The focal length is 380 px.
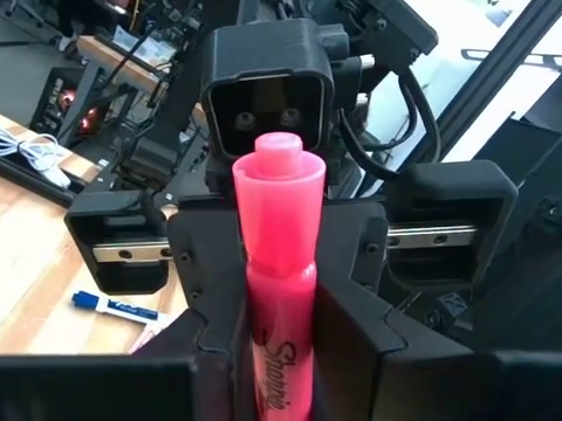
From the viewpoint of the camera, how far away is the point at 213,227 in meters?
0.147

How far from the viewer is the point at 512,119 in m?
2.779

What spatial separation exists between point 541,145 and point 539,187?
313 millimetres

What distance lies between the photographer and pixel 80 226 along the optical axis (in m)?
0.159

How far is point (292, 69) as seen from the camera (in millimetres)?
135

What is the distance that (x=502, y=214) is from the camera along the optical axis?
16.0 cm

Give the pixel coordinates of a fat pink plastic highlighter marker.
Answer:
(275, 281)

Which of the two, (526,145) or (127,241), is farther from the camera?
(526,145)

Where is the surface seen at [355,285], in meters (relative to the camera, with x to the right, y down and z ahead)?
(0.017, 0.017, 0.089)

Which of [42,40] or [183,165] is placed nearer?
[183,165]

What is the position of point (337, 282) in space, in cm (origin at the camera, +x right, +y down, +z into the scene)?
(1.3, 1.7, 9.0)

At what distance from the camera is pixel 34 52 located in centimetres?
378.7

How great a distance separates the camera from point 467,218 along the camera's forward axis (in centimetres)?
17.0

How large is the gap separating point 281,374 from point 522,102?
4.436 m

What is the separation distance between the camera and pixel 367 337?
0.215 feet

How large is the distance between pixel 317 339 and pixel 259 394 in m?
0.026

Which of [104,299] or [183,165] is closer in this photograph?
[104,299]

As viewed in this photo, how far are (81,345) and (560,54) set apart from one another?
445.5cm
